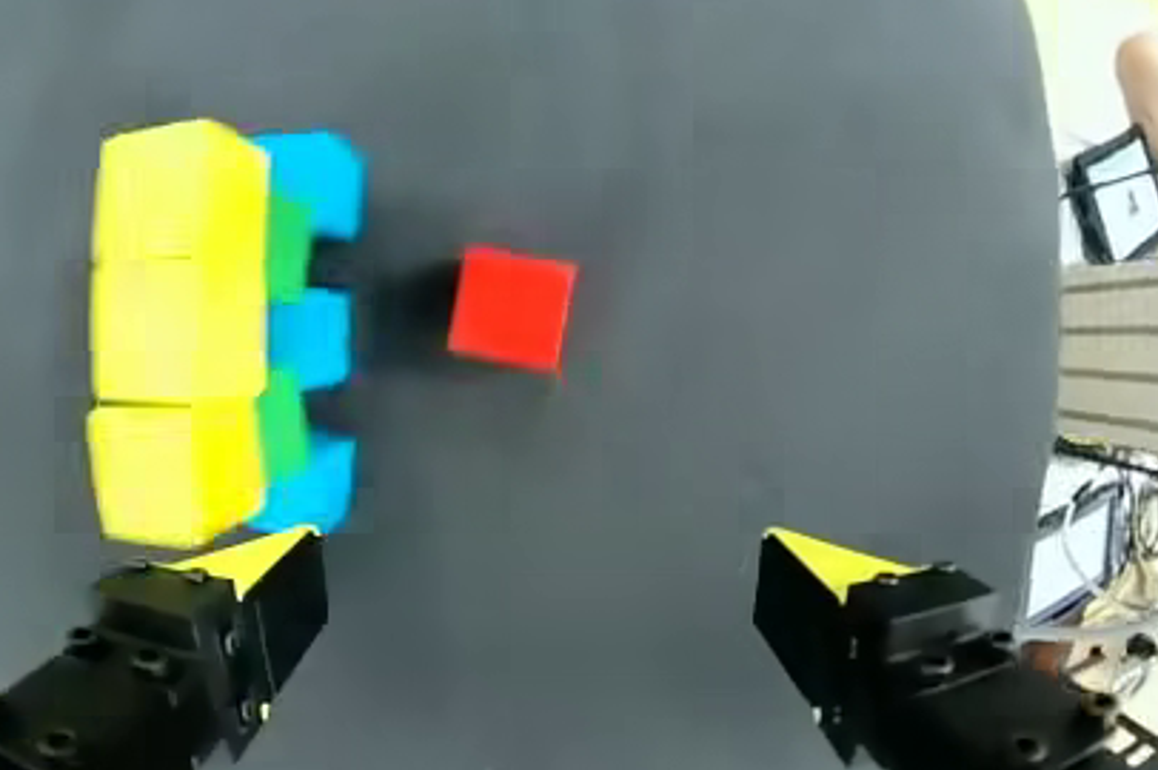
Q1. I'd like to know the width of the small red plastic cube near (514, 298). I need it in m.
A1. 0.030m.

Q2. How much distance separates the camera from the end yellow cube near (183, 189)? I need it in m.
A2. 0.108m.

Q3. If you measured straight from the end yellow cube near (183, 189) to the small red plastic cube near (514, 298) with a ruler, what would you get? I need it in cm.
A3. 9.1cm.

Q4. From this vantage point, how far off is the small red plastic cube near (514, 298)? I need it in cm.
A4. 16.5cm.

